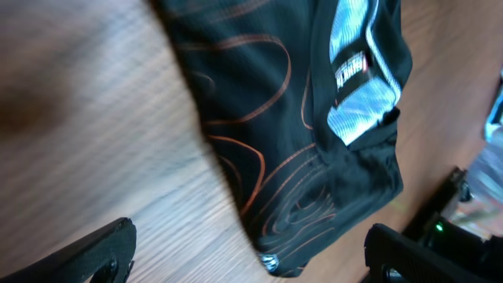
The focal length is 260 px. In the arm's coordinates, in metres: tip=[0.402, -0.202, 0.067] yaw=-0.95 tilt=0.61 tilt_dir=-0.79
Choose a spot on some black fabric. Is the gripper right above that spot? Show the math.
Black fabric: pixel (311, 184)
Going straight down, the gripper lands at: (178, 158)
Error right in the image ≈ 0.091 m
Error up in the image ≈ -0.033 m
Image right, in the arm's axes = (cos(yaw), sin(yaw)) = (cos(-0.95), sin(-0.95)) = (0.582, -0.813)
Image up, in the arm's axes = (-sin(yaw), cos(yaw)) = (0.813, 0.582)
Move = error right × image right + error up × image up = 0.091 × (0.582, -0.813) + (-0.033) × (0.813, 0.582) = (0.026, -0.093) m
Goal = tip + move = (0.402, -0.202) + (0.026, -0.093) = (0.428, -0.295) m
Distance to move = √(0.026² + (-0.093)²) = 0.097 m
Lined up (within 0.02 m)? 0.097 ≥ 0.02, so no
